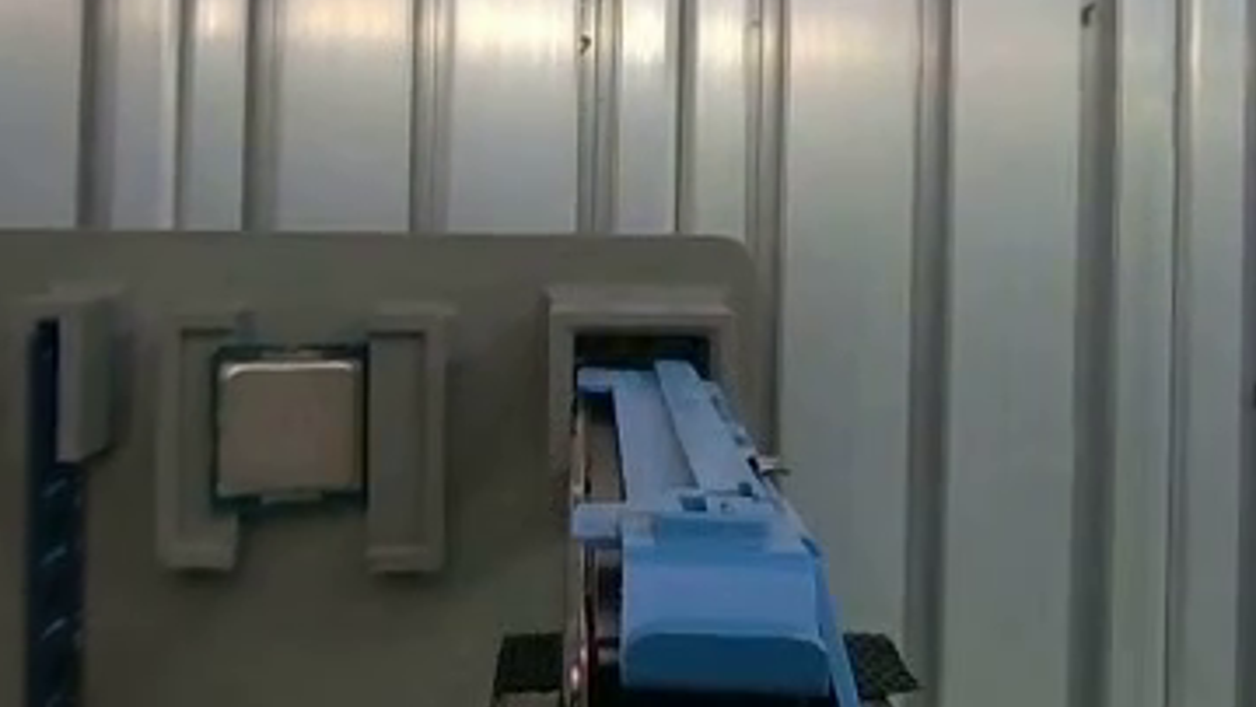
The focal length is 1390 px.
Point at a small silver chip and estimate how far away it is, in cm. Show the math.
Position in the image: (292, 411)
Endpoints: (215, 428), (362, 428)
Span in pixels = 362 - 215 = 147 px
True span ≈ 3.2 cm
Depth = focal length × true span / span in pixels = 1390 × 3.2 / 147 = 30.3 cm
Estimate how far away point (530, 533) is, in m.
0.320
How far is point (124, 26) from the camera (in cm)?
33.2
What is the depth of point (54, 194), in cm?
33.0
